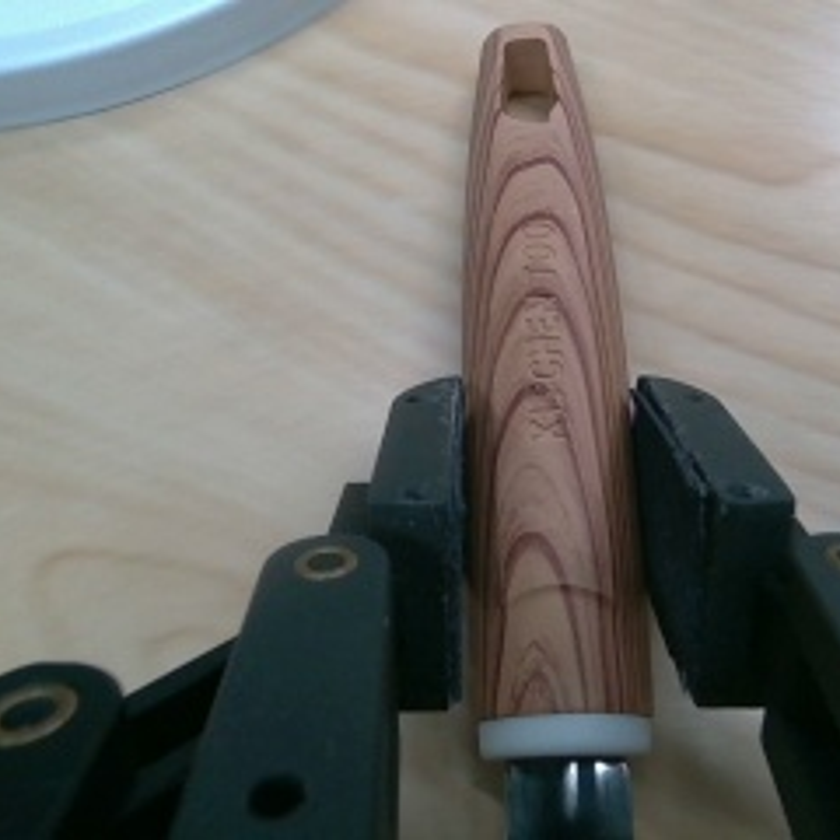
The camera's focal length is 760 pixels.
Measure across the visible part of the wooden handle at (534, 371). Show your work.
Real size ≈ 2.0 cm
Opposite edges: (468, 373), (625, 369)
Apparent size = √((625 - 468)² + (373 - 369)²) = 157 px
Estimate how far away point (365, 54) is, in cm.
15.2
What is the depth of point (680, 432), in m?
0.08
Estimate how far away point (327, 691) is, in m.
0.06
